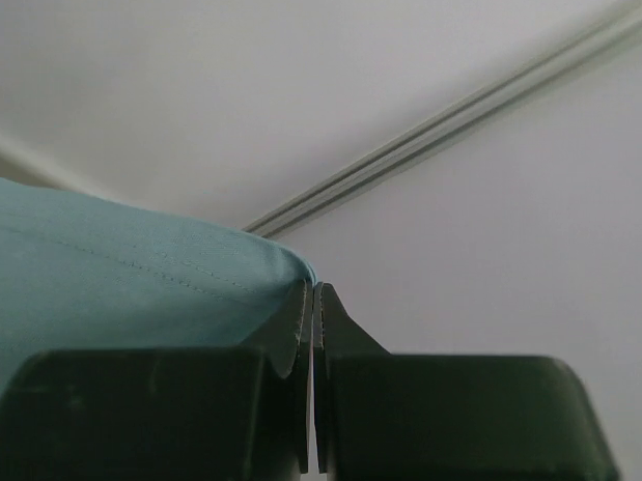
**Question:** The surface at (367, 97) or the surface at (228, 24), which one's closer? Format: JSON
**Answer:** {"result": "surface at (228, 24)"}

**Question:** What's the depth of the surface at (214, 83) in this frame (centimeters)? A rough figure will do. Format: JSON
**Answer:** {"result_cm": 45}

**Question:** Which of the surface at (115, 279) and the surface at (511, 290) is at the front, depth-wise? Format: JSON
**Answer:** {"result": "surface at (115, 279)"}

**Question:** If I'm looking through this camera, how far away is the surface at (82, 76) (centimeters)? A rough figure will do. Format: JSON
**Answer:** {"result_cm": 43}

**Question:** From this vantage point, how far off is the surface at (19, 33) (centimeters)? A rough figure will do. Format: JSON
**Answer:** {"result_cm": 40}

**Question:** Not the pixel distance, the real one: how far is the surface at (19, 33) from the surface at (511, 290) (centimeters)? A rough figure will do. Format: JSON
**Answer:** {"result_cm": 53}

